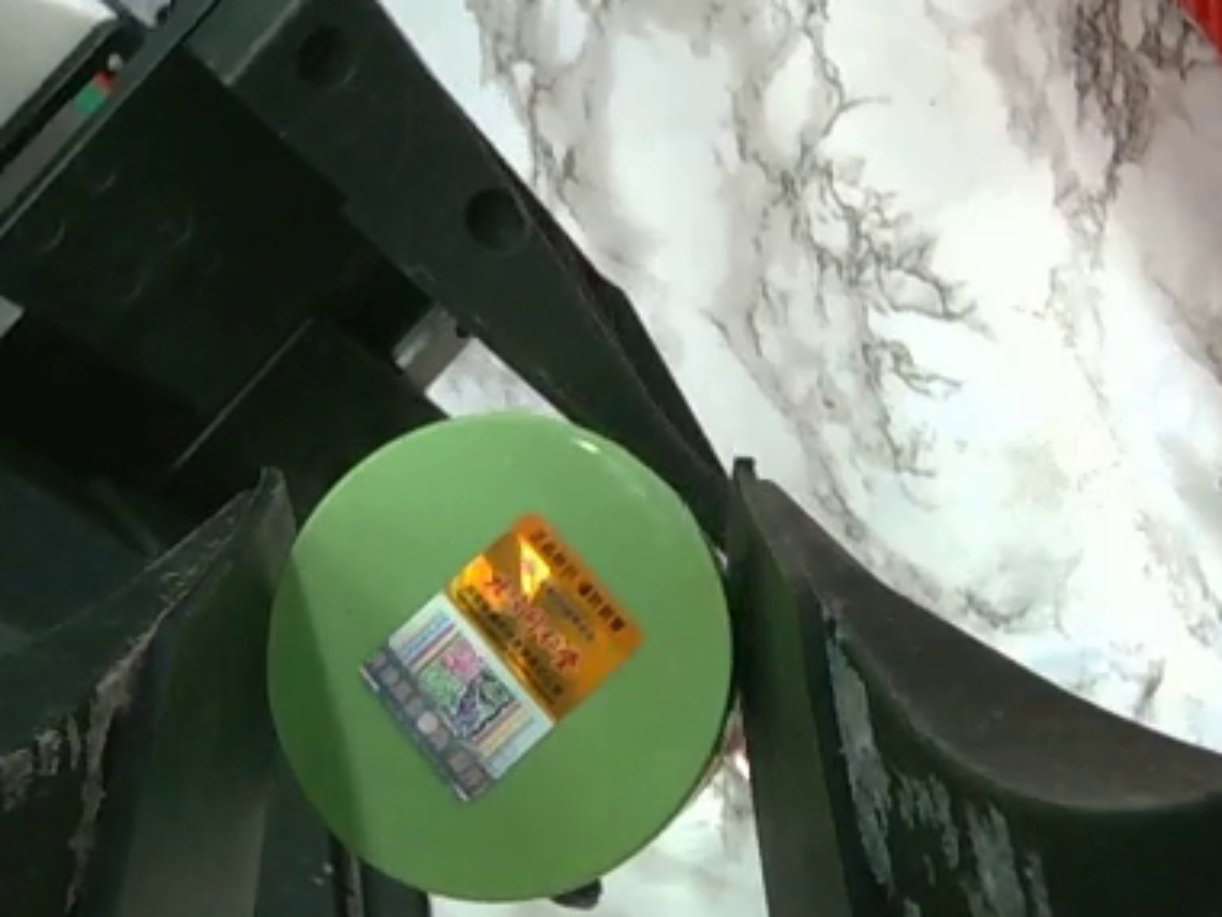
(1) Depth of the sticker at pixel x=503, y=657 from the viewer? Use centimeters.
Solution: That's 12.9 cm.
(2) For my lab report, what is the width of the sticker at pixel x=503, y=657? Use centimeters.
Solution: 1.8 cm wide.
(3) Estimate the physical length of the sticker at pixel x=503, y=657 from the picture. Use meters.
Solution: I make the sticker at pixel x=503, y=657 about 0.025 m.
